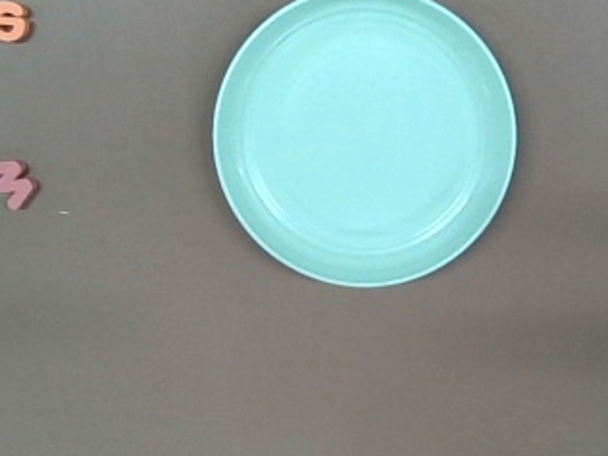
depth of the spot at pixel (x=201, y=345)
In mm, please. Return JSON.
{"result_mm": 564}
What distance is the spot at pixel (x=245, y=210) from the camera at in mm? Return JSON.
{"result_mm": 512}
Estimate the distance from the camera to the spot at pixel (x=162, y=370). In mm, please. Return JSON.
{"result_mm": 572}
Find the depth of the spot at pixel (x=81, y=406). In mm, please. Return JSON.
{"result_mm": 587}
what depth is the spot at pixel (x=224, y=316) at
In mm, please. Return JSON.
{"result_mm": 556}
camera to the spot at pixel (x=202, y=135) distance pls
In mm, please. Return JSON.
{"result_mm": 523}
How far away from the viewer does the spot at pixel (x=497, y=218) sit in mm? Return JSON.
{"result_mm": 516}
